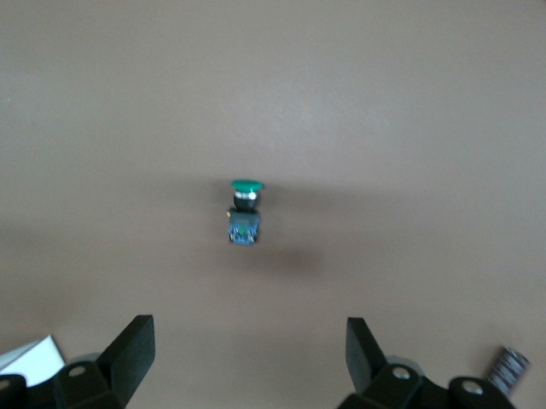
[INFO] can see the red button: No
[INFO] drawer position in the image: Not in this picture
